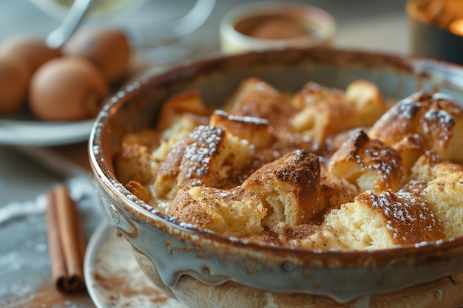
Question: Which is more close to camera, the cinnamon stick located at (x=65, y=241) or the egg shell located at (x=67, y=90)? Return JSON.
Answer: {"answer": "cinnamon stick"}

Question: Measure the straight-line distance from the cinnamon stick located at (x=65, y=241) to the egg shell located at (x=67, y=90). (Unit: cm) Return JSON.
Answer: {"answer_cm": 15.1}

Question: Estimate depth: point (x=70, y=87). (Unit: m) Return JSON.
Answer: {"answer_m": 0.616}

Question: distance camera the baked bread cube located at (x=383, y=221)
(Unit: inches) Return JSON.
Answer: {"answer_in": 14.6}

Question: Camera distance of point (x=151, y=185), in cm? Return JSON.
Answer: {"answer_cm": 42.6}

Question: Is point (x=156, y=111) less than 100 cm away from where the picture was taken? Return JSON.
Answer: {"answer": true}

